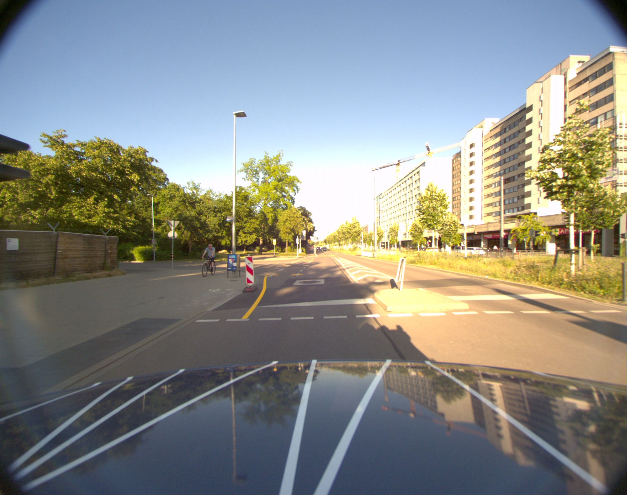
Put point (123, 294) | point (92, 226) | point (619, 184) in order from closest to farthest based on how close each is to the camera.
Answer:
point (123, 294) < point (92, 226) < point (619, 184)

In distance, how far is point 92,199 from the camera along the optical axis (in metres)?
12.3

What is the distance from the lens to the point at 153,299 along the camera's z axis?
23.7 ft

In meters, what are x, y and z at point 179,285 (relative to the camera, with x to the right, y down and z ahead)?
(-6.01, 1.59, 9.80)

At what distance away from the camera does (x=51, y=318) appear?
5292mm

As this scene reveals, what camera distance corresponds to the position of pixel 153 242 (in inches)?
1137

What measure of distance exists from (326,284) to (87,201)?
47.7 ft

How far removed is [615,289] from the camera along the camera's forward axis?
5.78m

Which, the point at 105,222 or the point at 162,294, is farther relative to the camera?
the point at 105,222

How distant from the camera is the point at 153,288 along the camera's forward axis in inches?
360

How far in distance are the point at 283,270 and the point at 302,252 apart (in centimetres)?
2685

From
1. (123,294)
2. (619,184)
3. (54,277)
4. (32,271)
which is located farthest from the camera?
(619,184)

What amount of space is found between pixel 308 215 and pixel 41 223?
4842cm

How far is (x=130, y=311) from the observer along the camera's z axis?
19.4 feet

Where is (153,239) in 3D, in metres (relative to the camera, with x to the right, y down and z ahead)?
(-26.50, -1.76, 36.06)

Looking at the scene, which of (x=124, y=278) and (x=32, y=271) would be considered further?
(x=124, y=278)

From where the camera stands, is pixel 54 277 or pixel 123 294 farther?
pixel 54 277

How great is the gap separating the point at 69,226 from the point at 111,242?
186 cm

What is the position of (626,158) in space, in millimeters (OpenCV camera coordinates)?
(51968, -15203, 36659)

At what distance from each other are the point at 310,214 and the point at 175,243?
4184 centimetres

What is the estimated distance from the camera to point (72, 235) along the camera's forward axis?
37.4 ft

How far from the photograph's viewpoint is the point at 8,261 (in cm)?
811

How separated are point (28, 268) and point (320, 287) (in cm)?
1147
